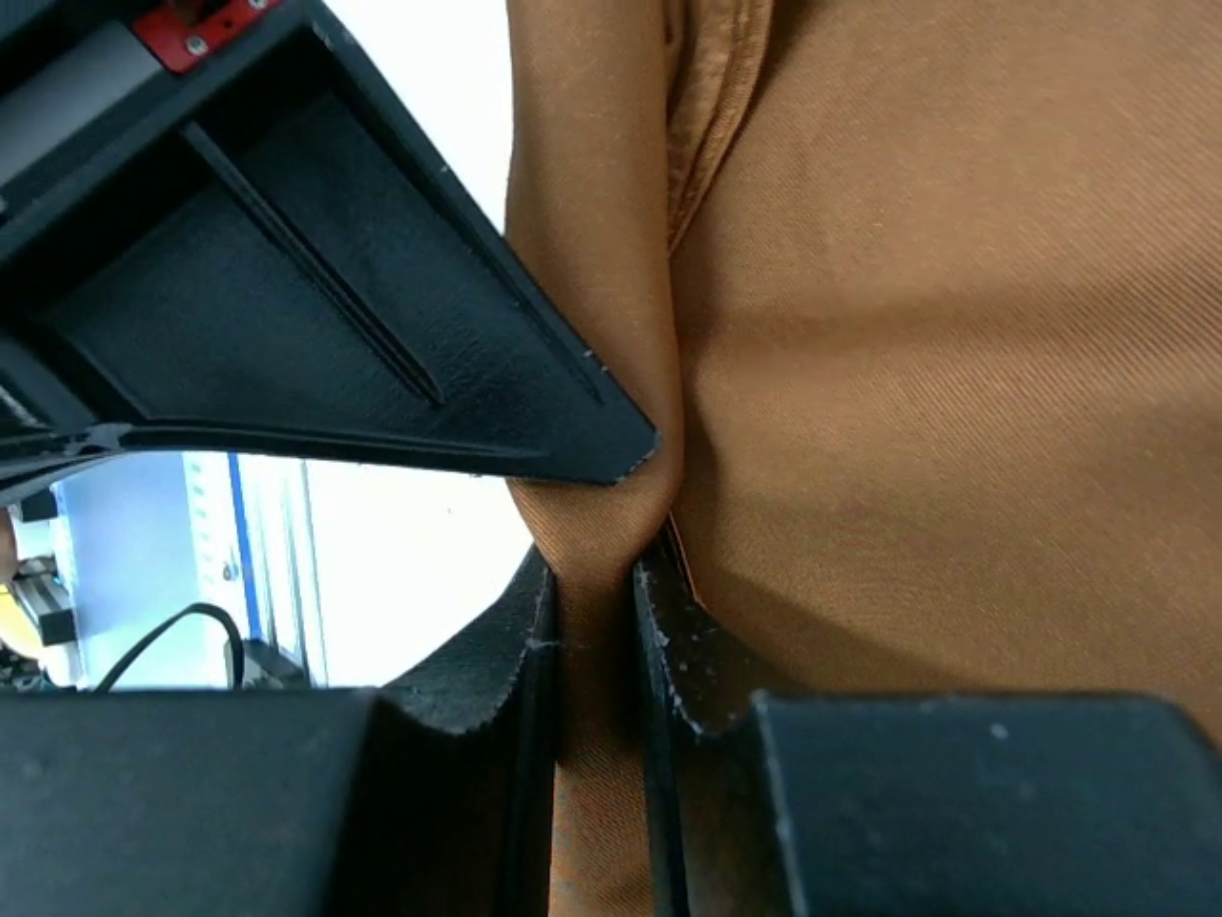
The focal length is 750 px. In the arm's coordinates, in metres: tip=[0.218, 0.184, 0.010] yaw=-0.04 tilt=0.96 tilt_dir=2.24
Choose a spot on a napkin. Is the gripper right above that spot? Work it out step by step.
Napkin: at (955, 346)
Going straight down, the gripper lands at: (632, 552)
Offset right in the image ≈ 0.061 m
Offset up in the image ≈ 0.044 m
Image right, in the arm's axes = (cos(yaw), sin(yaw)) = (cos(-0.04), sin(-0.04)) = (0.999, -0.040)
Image up, in the arm's axes = (-sin(yaw), cos(yaw)) = (0.040, 0.999)
Move = offset right · image right + offset up · image up = 0.061 · (0.999, -0.040) + 0.044 · (0.040, 0.999) = (0.063, 0.042) m
New position = tip + move = (0.218, 0.184) + (0.063, 0.042) = (0.281, 0.226) m
Length of the move = √(0.063² + 0.042²) = 0.076 m
Lined up (within 0.02 m)? 0.076 ≥ 0.02, so no
